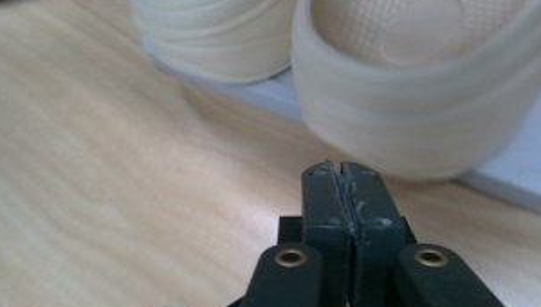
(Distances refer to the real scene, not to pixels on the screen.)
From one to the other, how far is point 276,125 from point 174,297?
0.088 meters

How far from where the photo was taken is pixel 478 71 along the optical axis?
0.343 ft

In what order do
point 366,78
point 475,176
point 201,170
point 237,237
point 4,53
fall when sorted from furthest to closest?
1. point 4,53
2. point 201,170
3. point 237,237
4. point 475,176
5. point 366,78

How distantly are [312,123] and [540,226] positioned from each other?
9.2cm

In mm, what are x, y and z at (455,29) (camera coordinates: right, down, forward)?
(69, -46, 142)

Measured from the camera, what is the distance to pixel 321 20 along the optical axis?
13.5cm

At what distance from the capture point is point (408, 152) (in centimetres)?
12.3

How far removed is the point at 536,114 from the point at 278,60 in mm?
110

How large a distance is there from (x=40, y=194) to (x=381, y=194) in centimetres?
18.6

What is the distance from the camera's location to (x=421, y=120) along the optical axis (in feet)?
0.370

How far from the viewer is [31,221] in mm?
200

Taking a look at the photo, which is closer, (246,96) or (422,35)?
(422,35)

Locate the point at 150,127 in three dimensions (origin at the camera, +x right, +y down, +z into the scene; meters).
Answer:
(-0.062, -0.013, 0.212)

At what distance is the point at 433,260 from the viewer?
0.231ft

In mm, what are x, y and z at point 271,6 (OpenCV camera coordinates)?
(1, -59, 162)

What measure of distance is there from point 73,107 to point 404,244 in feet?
0.711

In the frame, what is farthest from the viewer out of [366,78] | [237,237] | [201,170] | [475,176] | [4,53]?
[4,53]

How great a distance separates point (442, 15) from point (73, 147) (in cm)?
19.2

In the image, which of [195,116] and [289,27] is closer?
[289,27]

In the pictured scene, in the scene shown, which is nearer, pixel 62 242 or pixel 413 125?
pixel 413 125

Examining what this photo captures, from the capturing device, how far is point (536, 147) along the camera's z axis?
13.8 centimetres

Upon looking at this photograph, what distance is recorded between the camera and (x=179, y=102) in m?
0.216

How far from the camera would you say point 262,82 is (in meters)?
0.191
